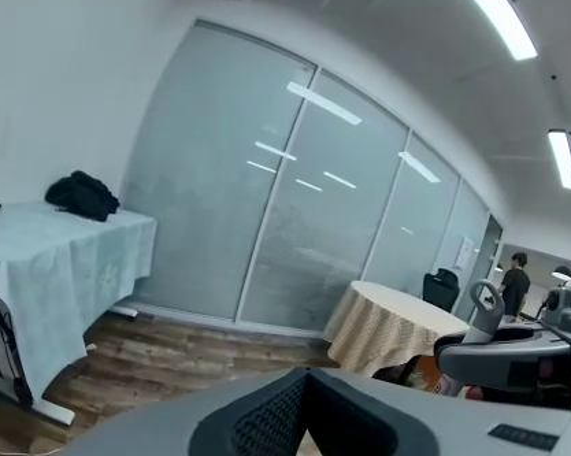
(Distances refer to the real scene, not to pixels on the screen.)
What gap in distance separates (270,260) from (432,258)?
201.5 cm

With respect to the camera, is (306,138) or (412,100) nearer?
(306,138)

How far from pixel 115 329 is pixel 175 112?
1.551 m

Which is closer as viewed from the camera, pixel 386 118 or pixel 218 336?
pixel 218 336

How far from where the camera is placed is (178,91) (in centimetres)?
135.1

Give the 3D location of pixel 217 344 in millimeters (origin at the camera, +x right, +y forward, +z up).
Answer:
(-526, 1349, -842)

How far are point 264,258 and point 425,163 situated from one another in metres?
1.982

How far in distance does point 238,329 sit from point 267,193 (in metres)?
1.155

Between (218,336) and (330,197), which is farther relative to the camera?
(330,197)

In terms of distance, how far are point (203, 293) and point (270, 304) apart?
22.47 inches

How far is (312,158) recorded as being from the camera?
167.1 cm

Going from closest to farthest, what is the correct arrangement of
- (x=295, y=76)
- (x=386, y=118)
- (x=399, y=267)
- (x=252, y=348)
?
1. (x=252, y=348)
2. (x=295, y=76)
3. (x=386, y=118)
4. (x=399, y=267)

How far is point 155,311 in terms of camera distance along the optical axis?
4.709 feet

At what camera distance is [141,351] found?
101.2cm

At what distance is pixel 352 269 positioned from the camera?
1.890 metres

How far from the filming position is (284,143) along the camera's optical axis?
1.599 metres

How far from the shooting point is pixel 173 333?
1.304 meters

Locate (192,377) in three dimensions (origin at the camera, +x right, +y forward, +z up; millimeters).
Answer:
(-565, 962, -839)

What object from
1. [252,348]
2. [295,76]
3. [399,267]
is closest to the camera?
[252,348]

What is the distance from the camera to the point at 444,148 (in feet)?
6.823

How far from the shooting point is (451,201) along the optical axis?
219.4 centimetres

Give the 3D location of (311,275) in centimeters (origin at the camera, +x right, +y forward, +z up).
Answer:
(22.9, 178.0, -42.1)

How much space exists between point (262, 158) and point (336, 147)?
24.84 inches
